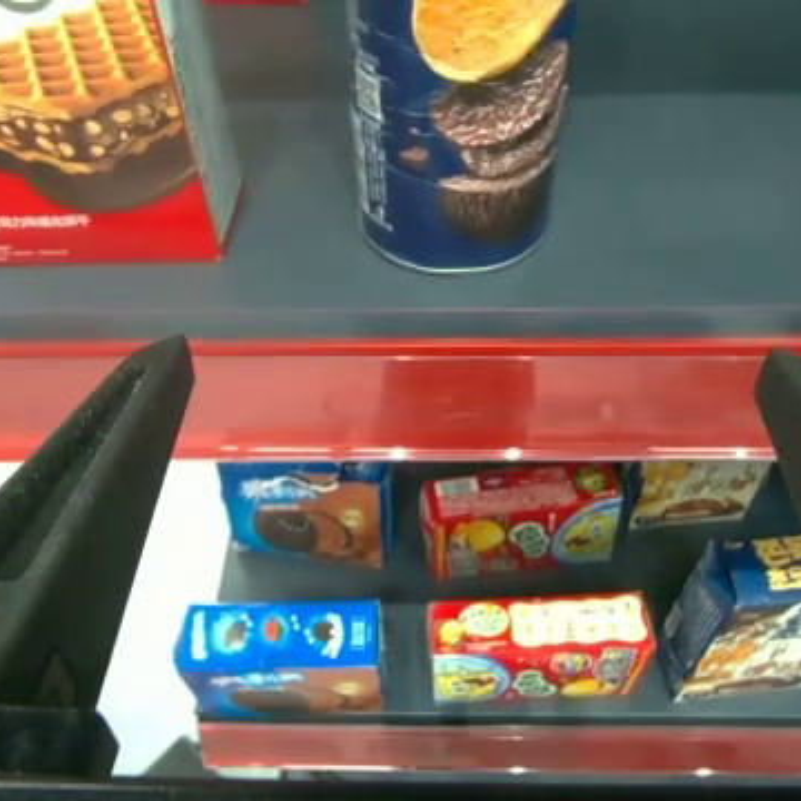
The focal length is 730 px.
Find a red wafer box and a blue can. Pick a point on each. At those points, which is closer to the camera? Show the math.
Red wafer box: pixel (521, 648), depth ≈ 47.1 cm
Blue can: pixel (457, 136), depth ≈ 20.0 cm
Comparison: 20.0 < 47.1
Answer: blue can
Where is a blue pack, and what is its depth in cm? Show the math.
Position in the image: (270, 657)
Opposite edges: (176, 662), (379, 657)
Apparent span = √((379 − 176)² + (662 − 657)²) = 203 px
Real span ≈ 13.1 cm
Distance from the camera = focal length × real span ÷ apparent span = 730 × 13.1 ÷ 203 = 47.1 cm
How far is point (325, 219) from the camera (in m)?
0.25
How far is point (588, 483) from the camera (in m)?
0.52
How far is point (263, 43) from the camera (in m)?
0.34
